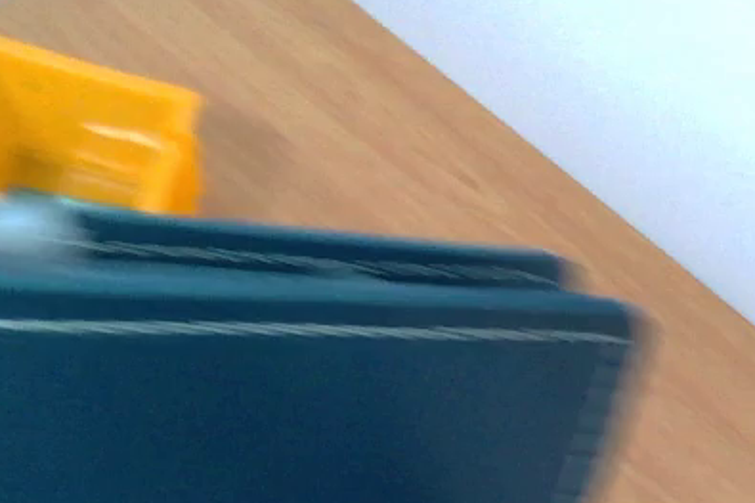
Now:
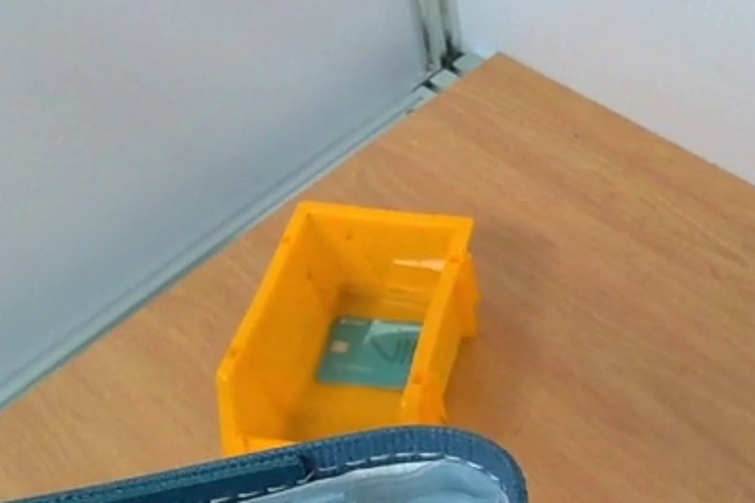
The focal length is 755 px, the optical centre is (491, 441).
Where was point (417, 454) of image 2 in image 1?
moved
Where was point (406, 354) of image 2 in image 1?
hidden
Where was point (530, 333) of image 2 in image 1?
hidden
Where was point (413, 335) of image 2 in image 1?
hidden
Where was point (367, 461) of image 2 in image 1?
moved
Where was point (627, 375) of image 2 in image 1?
hidden
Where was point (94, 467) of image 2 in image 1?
out of view
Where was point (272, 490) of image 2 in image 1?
moved
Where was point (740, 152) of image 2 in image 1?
[483, 76]
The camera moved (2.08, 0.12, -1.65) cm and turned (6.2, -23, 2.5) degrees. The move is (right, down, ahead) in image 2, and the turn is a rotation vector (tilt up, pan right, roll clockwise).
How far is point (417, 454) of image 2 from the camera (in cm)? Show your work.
In image 1: it moved, so can't triangulate
Depth ≈ 10.9 cm
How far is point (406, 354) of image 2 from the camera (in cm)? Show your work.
In image 1: hidden, so can't triangulate
Depth ≈ 51.5 cm
